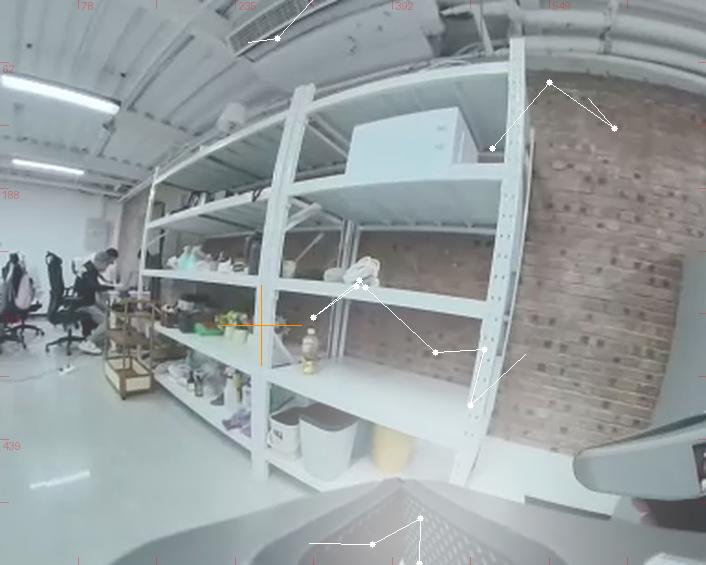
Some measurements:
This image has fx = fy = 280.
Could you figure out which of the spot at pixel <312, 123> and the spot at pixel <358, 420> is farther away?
the spot at pixel <312, 123>

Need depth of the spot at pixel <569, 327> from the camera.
about 105.9 centimeters

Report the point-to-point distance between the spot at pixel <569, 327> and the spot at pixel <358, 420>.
about 110.1 centimeters

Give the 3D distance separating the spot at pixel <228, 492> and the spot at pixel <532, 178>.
about 217.5 centimeters

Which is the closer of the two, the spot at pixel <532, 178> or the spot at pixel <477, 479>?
the spot at pixel <477, 479>

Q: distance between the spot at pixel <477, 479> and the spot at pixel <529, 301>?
about 88.0 centimeters

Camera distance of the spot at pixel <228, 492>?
about 103.4 centimeters

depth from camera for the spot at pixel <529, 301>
about 118.8 centimeters

